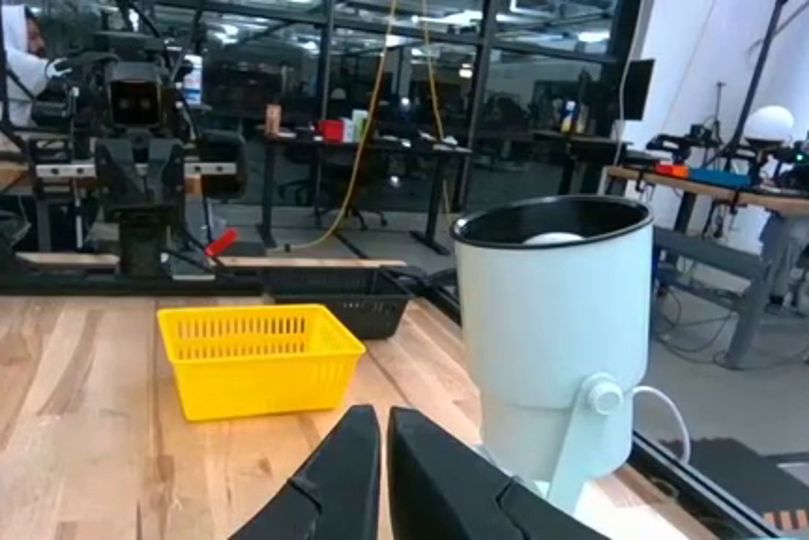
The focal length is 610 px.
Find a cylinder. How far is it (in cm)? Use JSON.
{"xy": [553, 254], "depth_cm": 29.9}
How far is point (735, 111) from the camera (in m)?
3.970
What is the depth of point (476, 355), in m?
0.360
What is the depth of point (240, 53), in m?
4.090
